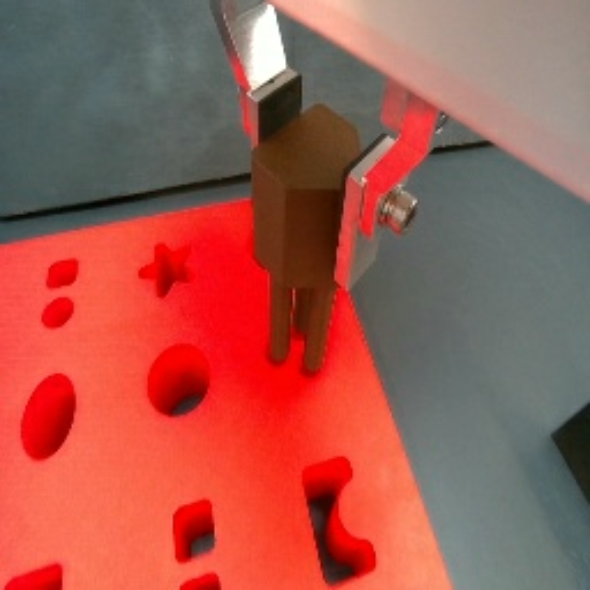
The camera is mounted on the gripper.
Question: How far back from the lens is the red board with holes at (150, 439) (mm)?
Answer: 188

